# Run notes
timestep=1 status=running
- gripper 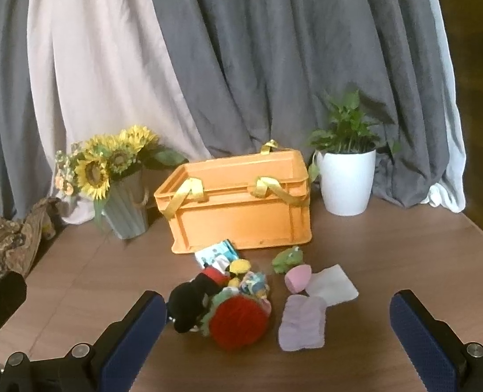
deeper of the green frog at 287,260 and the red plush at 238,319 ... green frog
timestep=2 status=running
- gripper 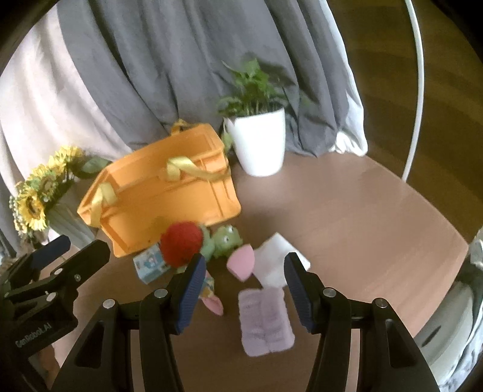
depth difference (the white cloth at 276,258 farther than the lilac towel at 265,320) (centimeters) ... 9.5
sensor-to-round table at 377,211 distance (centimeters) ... 29.6
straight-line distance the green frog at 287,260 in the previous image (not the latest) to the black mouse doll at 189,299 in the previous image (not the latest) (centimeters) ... 17.2
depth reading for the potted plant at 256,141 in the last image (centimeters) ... 37.3
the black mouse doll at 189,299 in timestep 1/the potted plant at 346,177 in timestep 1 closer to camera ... black mouse doll
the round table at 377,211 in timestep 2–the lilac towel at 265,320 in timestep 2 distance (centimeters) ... 29.1
